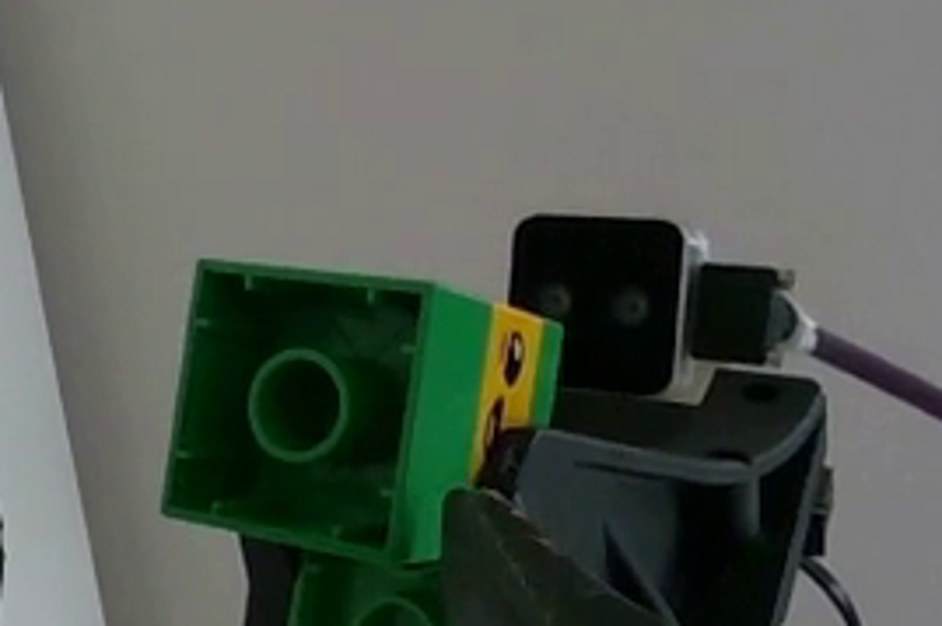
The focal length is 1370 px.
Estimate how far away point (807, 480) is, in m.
0.250
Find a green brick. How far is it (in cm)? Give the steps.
Position in the image: (334, 400)
Opposite edges: (178, 389), (479, 434)
Apparent span = √((479 − 178)² + (434 − 389)²) = 304 px
True span ≈ 3.7 cm
Depth = focal length × true span / apparent span = 1370 × 3.7 / 304 = 16.7 cm
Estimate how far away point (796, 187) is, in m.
0.700
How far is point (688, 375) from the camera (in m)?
0.312
